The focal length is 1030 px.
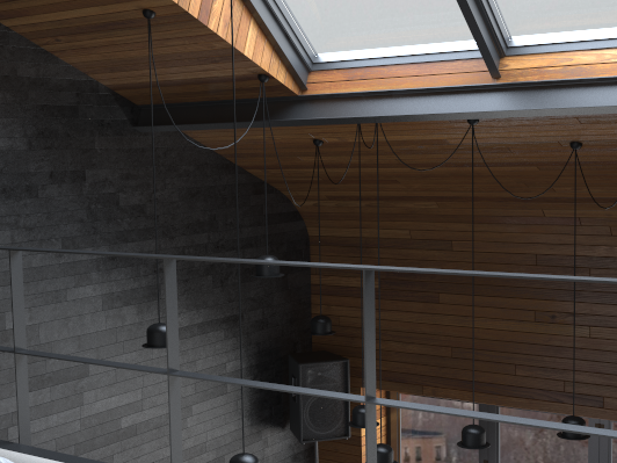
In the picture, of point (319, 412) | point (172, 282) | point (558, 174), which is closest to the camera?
point (172, 282)

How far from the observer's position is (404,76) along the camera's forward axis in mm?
6195

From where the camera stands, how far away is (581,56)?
5620 millimetres

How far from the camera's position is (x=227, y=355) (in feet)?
27.1

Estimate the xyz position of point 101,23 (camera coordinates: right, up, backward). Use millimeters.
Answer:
(-1211, 1213, -6002)

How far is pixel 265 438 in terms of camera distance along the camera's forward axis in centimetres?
872

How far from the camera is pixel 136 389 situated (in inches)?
290

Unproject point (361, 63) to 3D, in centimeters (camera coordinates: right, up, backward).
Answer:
(32, 103, -638)

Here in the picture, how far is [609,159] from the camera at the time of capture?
6.66 meters

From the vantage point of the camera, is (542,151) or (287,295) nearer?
(542,151)

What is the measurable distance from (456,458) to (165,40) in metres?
4.89

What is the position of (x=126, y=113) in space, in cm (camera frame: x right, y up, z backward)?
(-128, 83, -722)

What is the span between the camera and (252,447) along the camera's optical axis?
857cm

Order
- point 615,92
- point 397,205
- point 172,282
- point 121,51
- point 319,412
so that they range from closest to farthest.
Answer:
1. point 172,282
2. point 615,92
3. point 121,51
4. point 397,205
5. point 319,412

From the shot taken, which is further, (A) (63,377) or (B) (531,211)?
(B) (531,211)

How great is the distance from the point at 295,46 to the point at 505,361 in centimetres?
332

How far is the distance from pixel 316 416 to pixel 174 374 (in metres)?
4.59

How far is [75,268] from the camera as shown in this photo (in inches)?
269

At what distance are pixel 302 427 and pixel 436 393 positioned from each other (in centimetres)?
116

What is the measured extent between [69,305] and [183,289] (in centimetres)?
118

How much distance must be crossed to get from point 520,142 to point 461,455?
11.6 feet

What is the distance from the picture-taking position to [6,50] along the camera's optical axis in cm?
631

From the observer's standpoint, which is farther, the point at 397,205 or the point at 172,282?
the point at 397,205
